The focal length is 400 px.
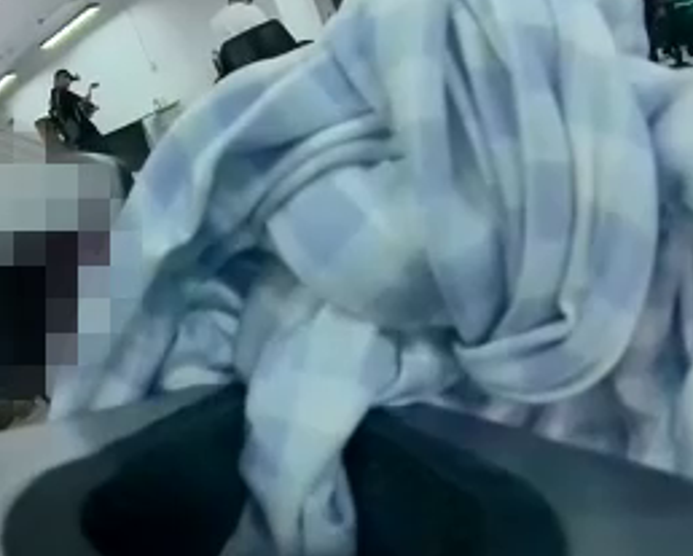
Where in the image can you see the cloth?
(506,205)

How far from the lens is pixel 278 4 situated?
151.16 inches

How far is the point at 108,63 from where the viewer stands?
4173 millimetres

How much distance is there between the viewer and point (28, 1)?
3.109 m

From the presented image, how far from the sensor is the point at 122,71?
13.881 feet

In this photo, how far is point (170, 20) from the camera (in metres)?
3.890

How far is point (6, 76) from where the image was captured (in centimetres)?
423.6

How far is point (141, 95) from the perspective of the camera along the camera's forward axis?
4401mm

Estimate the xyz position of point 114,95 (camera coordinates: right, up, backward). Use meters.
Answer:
(-3.055, 2.320, -4.406)

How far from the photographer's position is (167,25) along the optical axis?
392.3cm

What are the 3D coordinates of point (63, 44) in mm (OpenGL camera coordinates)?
(-3797, 3008, -4019)
